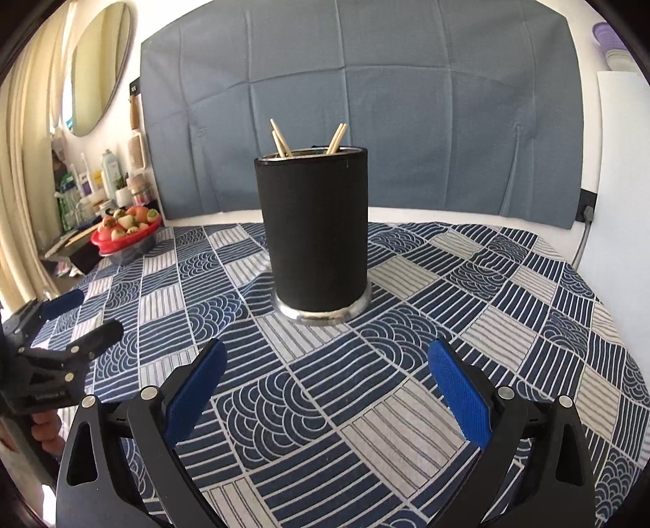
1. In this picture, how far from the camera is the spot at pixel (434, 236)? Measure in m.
0.390 m.
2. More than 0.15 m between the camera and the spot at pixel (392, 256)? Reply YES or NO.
YES.
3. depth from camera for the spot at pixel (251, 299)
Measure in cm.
28.4 cm.
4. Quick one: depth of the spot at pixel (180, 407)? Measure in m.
0.064 m.
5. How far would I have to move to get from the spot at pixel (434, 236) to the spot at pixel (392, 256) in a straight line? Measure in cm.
10.3 cm.
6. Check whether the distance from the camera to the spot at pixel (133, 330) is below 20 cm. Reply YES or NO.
NO.
